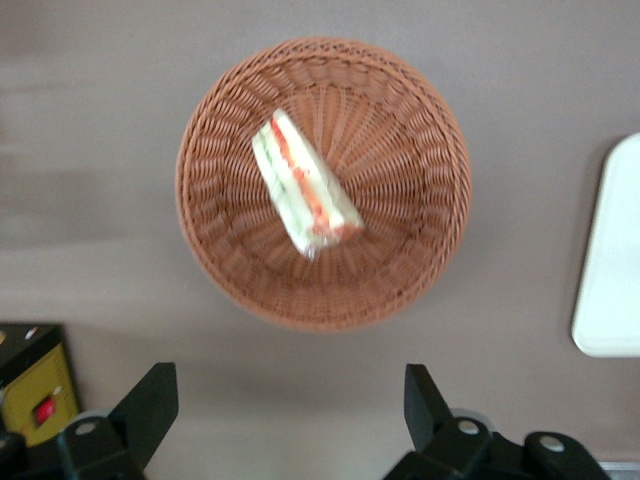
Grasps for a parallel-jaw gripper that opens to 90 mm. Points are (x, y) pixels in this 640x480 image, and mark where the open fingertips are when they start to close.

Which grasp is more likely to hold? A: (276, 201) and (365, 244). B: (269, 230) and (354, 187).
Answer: B

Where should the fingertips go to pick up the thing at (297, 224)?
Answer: [[270, 230], [349, 181]]

